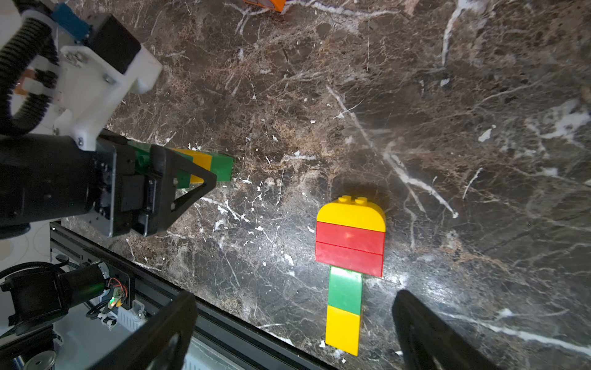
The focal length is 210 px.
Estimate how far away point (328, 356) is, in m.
0.24
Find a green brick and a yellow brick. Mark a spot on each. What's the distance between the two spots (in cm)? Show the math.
Green brick: pixel (345, 281), depth ≈ 19.8 cm
Yellow brick: pixel (343, 322), depth ≈ 20.1 cm
Gap across the image ≈ 3.8 cm
Depth gap = 20.1 - 19.8 = 0.3 cm
Total distance = √(gap across the image² + depth gap²) = √(3.8² + 0.3²) = 3.8 cm
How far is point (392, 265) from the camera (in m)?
0.21
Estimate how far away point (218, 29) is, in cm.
29.3
